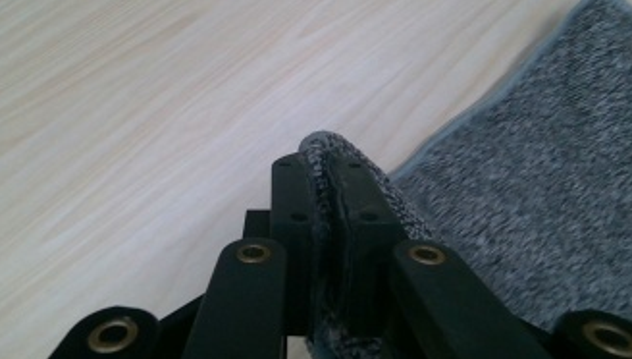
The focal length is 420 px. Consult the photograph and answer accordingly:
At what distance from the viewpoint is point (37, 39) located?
0.813ft

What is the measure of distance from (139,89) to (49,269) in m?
0.108

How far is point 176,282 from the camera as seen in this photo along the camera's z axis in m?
0.200

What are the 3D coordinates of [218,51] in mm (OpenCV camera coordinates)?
(-57, -75, 240)

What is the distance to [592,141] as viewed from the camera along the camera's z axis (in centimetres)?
21.5

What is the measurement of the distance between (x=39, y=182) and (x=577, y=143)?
0.281 m

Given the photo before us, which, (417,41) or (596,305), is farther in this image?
(417,41)

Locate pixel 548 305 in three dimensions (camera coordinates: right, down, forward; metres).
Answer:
(0.101, 0.055, 0.192)

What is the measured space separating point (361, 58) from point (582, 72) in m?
0.112

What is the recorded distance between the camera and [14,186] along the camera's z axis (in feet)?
0.715

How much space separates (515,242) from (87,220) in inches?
8.35

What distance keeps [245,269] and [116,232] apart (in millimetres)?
167

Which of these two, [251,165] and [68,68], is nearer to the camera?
[251,165]

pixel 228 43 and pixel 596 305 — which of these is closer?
pixel 596 305

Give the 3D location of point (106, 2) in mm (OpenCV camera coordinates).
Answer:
(-134, -113, 254)

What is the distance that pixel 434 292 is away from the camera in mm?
66

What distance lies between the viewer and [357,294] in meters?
0.083

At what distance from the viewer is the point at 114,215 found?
21.1 centimetres

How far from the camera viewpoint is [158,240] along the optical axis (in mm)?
207

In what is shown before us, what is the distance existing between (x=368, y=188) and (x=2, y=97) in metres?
0.251

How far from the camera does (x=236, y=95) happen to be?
23.0 cm
